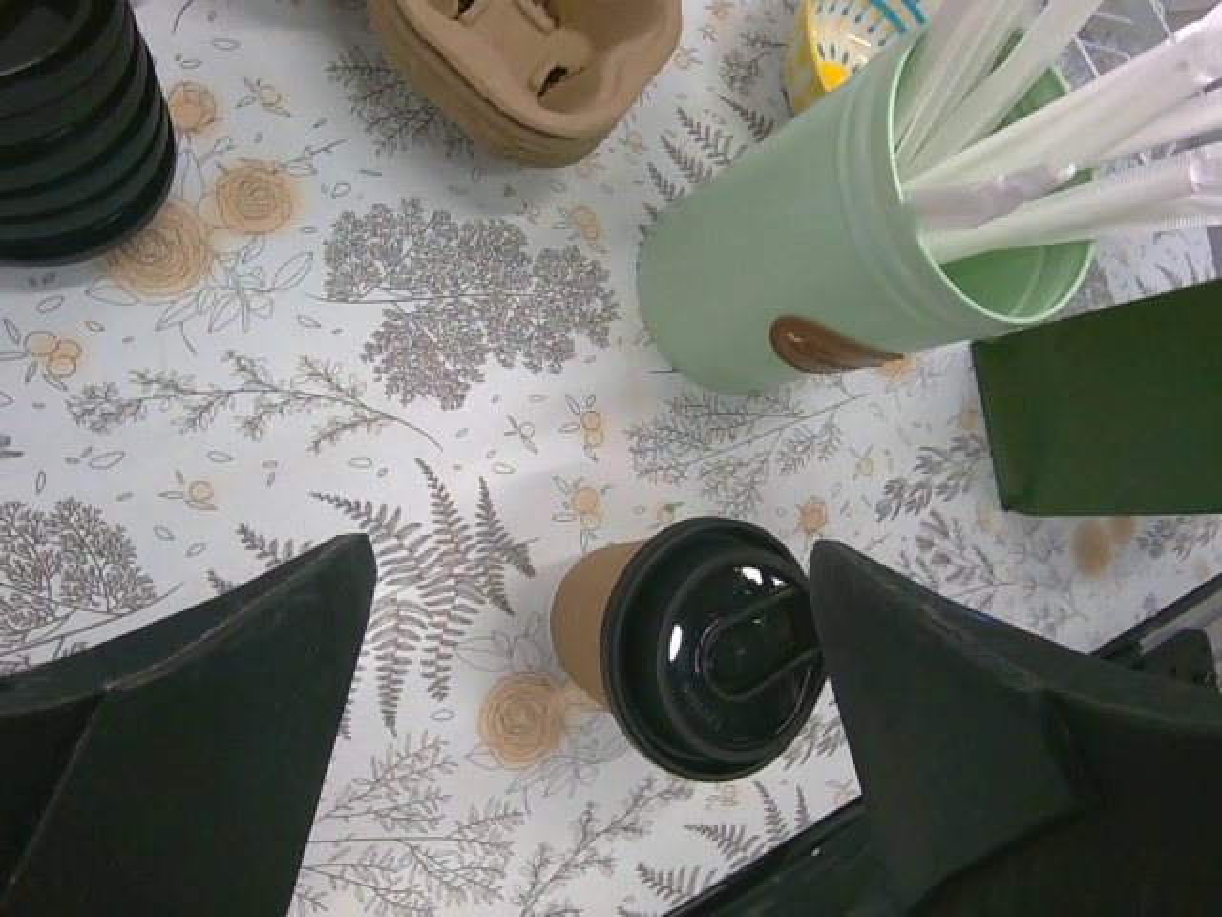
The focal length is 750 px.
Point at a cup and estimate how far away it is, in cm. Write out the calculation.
Location: (680, 629)
Edge pixels: (654, 537), (735, 778)
Size in the image = √((735 - 654)² + (778 - 537)²) = 254 px
Physical size ≈ 8.6 cm
Distance from the camera = focal length · physical size / size in the image = 750 · 8.6 / 254 = 25.4 cm
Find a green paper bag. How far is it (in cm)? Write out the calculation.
Location: (1100, 402)
Edge pixels: (1096, 312), (1096, 514)
Size in the image = 514 - 312 = 202 px
Physical size ≈ 11.1 cm
Distance from the camera = focal length · physical size / size in the image = 750 · 11.1 / 202 = 41.2 cm
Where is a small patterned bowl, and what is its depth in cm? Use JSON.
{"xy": [837, 37], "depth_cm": 41.0}
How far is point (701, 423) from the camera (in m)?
0.372
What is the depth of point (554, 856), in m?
0.325
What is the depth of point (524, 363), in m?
0.334
